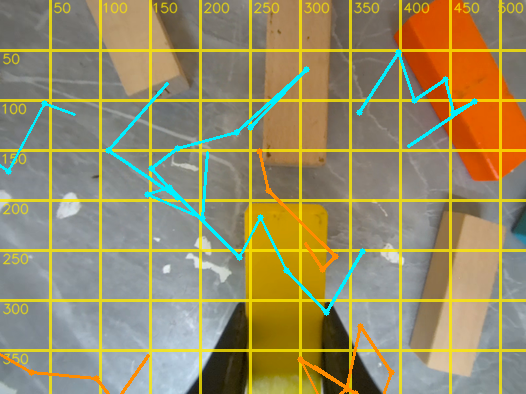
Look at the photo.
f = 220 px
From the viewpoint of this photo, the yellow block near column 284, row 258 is 8.0 centimetres away.
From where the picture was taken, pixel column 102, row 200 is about 11.4 centimetres away.
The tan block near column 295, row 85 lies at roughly 9.8 centimetres from the camera.
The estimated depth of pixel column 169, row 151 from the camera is 11.3 centimetres.
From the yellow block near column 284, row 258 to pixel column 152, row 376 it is 9.8 centimetres.
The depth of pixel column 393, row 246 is 11.7 centimetres.
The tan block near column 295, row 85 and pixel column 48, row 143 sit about 12.0 centimetres from each other.
